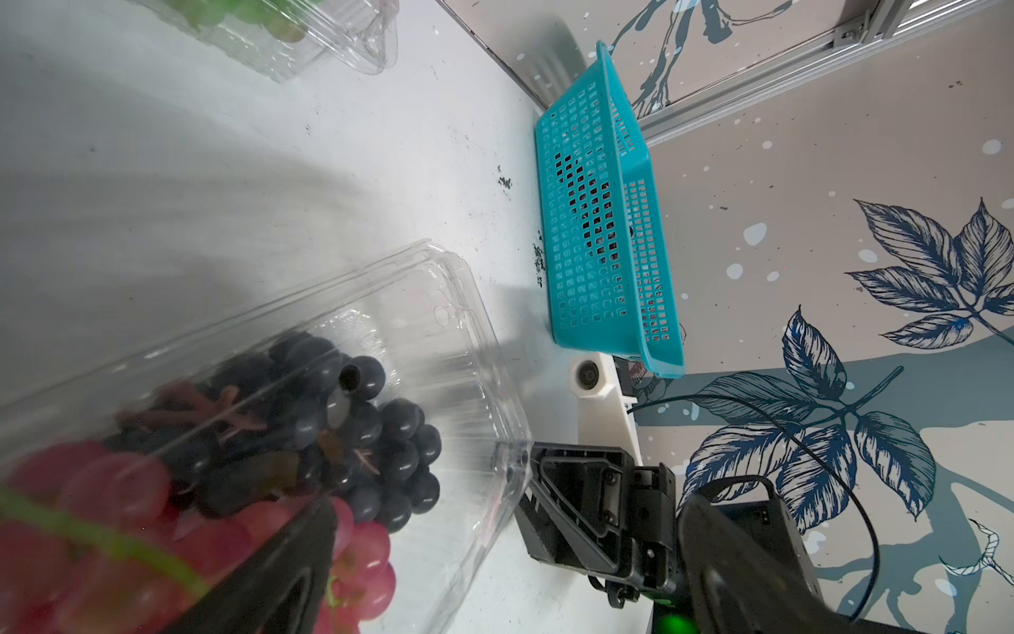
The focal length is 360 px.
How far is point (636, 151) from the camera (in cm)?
57.6
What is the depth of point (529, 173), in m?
0.434
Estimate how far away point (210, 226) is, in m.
0.147
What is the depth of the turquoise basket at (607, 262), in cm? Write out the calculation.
True size ~ 30.1 cm
Opposite edges: (574, 83), (620, 356)
Size in pixels = sqrt((620 - 574)**2 + (356 - 83)**2) = 277 px
Depth = focal length * true size / size in pixels = 360 * 30.1 / 277 = 39.1 cm
